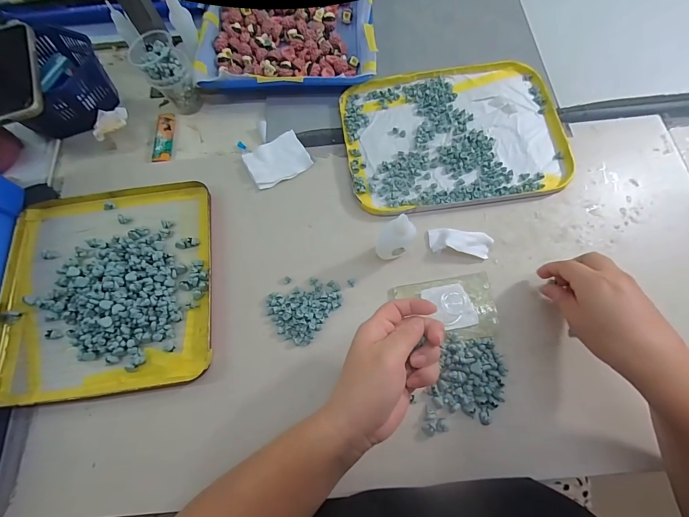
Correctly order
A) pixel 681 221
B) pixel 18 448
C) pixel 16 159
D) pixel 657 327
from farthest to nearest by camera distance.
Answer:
pixel 16 159 > pixel 681 221 > pixel 18 448 > pixel 657 327

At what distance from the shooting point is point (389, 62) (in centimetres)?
49.5

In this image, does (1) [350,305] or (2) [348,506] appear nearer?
(1) [350,305]

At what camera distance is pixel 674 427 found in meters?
0.25

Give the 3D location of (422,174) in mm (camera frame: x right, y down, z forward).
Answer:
(99, -106, 414)

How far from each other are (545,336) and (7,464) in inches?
22.89

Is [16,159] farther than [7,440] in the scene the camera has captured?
Yes

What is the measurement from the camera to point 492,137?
1.399ft

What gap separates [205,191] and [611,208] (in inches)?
19.70

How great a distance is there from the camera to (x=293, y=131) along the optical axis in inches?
17.59

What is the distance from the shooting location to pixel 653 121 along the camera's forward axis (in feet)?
1.42

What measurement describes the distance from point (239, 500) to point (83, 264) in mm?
320

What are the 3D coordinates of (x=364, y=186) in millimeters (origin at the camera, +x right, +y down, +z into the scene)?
(25, -90, 410)

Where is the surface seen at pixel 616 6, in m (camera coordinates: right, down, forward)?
(0.420, -0.388, 0.502)

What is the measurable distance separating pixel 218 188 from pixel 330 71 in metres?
0.23

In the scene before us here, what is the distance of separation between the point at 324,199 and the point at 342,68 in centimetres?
20.4

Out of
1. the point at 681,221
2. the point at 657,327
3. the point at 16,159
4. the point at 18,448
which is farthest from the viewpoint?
the point at 16,159

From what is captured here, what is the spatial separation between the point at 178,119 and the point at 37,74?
0.16 m

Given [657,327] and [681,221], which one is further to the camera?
[681,221]

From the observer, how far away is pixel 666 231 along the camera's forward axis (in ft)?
1.26

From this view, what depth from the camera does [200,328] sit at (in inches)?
14.38

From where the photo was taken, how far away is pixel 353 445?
0.24m

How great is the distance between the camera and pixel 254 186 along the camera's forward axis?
0.42m
